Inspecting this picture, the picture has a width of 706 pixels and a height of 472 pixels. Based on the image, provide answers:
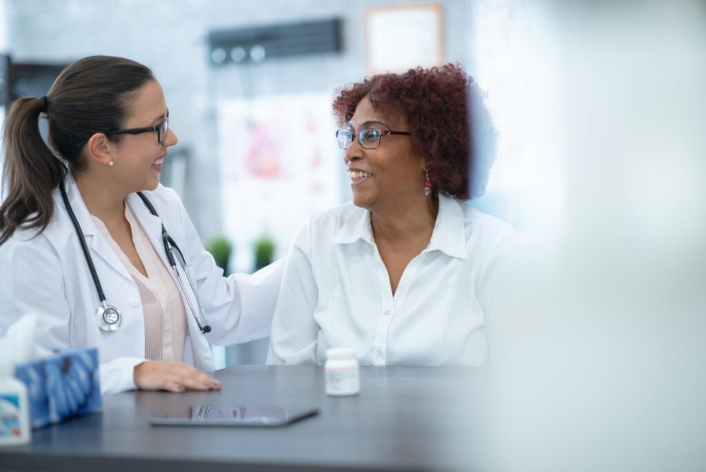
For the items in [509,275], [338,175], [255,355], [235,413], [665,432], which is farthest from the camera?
[338,175]

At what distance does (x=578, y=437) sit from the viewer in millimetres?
1066

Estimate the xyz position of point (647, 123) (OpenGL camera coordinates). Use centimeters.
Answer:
(28, 11, -76)

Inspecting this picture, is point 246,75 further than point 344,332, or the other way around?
point 246,75

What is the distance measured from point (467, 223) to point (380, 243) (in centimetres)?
24

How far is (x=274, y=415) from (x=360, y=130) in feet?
3.34

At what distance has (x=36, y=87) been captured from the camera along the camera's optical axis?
13.4ft

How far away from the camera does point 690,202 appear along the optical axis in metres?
0.75

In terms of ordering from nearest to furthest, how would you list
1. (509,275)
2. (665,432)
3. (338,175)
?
(665,432) < (509,275) < (338,175)

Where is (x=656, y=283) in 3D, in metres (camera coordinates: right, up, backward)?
(0.30, -0.05, -0.78)

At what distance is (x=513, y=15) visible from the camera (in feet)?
15.3

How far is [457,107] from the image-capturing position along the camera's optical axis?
85.4 inches

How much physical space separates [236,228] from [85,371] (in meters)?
4.13

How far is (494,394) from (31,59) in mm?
5398

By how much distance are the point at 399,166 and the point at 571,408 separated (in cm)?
110

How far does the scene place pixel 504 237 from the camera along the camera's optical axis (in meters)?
2.01

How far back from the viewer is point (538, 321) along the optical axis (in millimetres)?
909

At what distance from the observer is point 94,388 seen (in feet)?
4.65

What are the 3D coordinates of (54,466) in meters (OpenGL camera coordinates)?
(-0.43, -0.33, -1.16)

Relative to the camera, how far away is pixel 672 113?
747 millimetres

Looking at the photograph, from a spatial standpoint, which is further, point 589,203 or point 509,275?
point 509,275

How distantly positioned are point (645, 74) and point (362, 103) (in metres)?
1.46

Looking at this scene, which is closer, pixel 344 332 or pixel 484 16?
pixel 344 332
